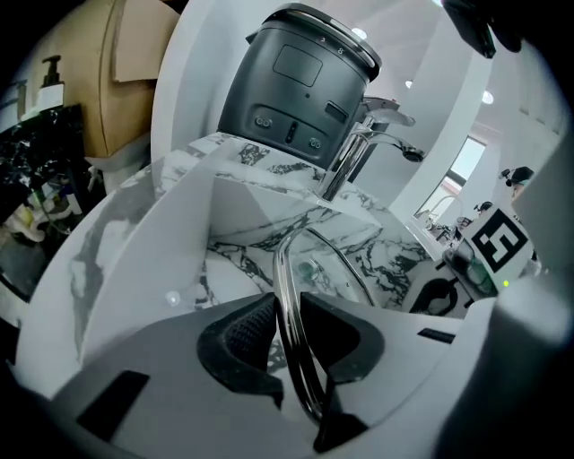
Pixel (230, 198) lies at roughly 18.9 cm from the camera.
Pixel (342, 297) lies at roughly 25.5 cm from the camera.
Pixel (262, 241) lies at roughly 26.6 cm from the camera.
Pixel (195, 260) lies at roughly 14.9 cm from the camera.
